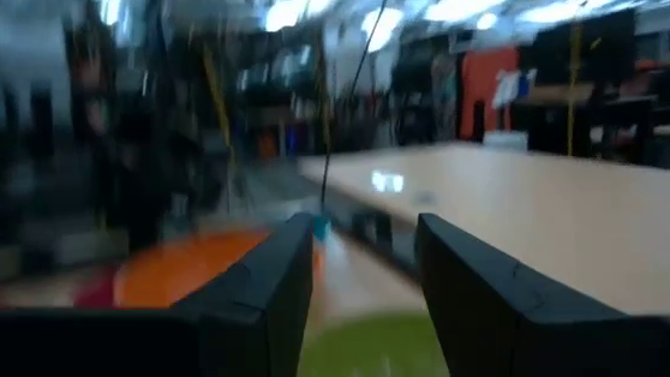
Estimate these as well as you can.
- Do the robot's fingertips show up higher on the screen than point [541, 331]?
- Yes.
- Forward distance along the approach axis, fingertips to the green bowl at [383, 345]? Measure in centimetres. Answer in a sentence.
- The axial distance from the jaws to the green bowl at [383, 345] is 17.4 centimetres.
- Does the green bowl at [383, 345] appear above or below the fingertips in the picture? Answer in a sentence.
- In the picture, the green bowl at [383, 345] is below the fingertips.
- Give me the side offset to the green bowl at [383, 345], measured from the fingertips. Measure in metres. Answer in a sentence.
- To line the gripper up with the green bowl at [383, 345], it needs to move 0.041 metres right.
